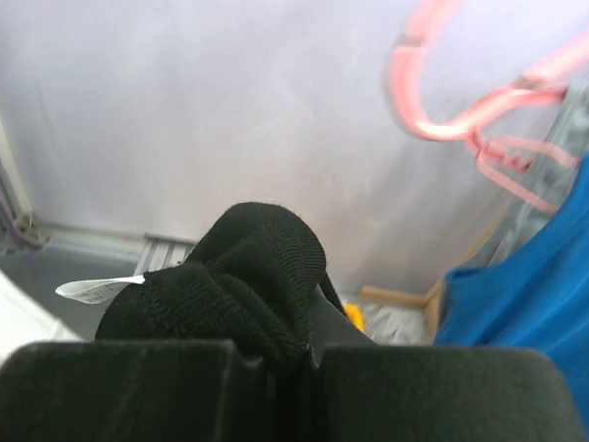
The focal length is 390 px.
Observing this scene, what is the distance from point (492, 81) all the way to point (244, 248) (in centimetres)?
48.5

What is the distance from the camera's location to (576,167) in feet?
1.084

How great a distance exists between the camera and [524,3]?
0.411 metres

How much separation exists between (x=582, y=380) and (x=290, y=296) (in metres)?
0.455

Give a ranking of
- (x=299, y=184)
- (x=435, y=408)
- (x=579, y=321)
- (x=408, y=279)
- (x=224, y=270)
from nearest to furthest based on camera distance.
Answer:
1. (x=435, y=408)
2. (x=224, y=270)
3. (x=579, y=321)
4. (x=299, y=184)
5. (x=408, y=279)

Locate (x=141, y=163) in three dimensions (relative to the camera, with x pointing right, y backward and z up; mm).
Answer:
(-230, -581, 86)

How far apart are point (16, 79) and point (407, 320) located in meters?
0.698

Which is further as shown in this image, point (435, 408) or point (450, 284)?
point (450, 284)

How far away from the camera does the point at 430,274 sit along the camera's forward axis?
0.727 m

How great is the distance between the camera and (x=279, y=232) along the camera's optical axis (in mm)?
106

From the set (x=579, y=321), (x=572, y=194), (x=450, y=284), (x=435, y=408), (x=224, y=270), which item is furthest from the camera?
(x=450, y=284)

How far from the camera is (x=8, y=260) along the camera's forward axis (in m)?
0.604

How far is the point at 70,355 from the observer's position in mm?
34

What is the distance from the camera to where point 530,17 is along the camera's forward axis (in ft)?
1.376

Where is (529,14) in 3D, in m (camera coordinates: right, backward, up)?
(0.255, -0.417, 0.224)

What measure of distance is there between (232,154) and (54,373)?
0.545 meters

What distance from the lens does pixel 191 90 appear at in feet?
1.629

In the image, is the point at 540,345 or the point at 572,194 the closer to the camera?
the point at 572,194

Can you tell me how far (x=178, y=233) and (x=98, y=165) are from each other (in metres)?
0.172

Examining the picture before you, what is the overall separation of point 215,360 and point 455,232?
0.675 metres

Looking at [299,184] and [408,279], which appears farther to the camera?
[408,279]

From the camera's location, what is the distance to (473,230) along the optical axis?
2.119ft

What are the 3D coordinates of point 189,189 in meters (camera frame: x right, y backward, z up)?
(-0.166, -0.612, 0.050)
